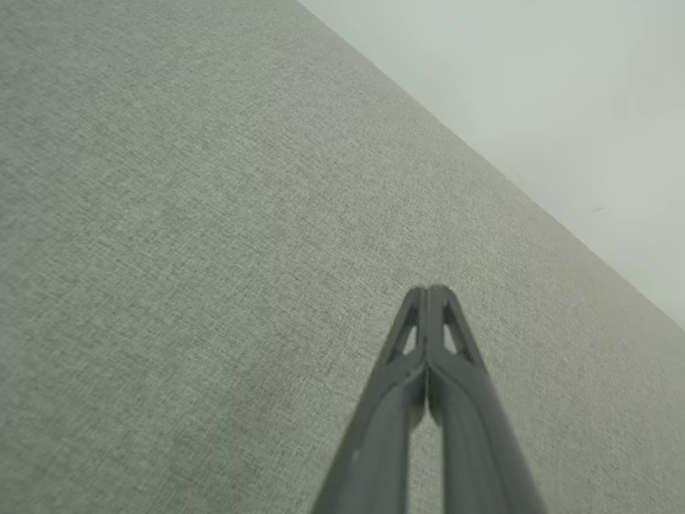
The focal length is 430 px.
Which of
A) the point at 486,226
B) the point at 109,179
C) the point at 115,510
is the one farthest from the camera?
the point at 486,226

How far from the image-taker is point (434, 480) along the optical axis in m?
0.176

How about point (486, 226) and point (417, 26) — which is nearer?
point (486, 226)

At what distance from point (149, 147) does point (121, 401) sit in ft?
0.379

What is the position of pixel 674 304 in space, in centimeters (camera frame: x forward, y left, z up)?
(62.5, -55.7, -7.8)

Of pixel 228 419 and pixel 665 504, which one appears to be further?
pixel 665 504

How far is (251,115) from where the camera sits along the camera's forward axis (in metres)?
0.259

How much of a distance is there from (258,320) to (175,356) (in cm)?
3.3

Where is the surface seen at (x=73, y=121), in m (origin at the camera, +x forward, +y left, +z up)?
(0.203, 0.112, 0.056)

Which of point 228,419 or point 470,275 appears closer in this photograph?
point 228,419

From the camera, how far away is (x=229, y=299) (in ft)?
0.603

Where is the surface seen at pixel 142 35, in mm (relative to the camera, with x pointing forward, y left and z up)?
(262, 108, 121)

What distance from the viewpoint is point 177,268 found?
18.2 cm

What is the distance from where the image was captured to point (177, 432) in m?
0.150

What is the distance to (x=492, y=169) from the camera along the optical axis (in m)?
0.416

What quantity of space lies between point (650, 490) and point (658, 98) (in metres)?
0.498

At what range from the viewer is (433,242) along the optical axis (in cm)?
26.7

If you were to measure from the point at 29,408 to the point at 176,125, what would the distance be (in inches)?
5.57

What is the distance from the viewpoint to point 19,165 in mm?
181

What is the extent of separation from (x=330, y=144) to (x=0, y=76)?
15.5cm

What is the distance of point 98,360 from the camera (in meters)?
0.154

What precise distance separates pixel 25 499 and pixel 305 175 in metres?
0.179

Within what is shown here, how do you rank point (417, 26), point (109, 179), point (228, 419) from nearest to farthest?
point (228, 419)
point (109, 179)
point (417, 26)
